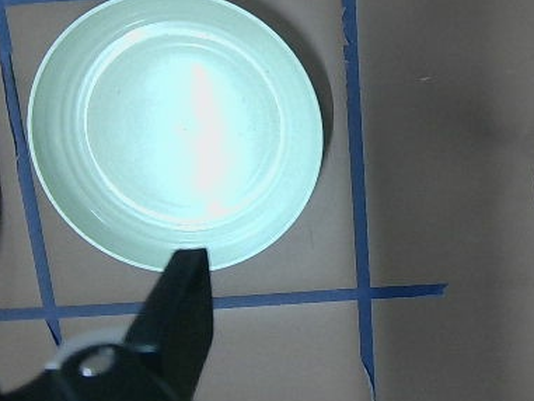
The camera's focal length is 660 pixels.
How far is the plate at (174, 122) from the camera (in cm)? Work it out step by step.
Physical size ≈ 19.8 cm
Edge pixels: (28, 130), (321, 130)
Size in pixels = 321 − 28 = 293 px
Distance from the camera = focal length × physical size ÷ size in pixels = 660 × 19.8 ÷ 293 = 44.6 cm
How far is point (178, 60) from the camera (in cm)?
44.6
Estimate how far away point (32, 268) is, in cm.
48.5
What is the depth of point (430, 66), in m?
0.46
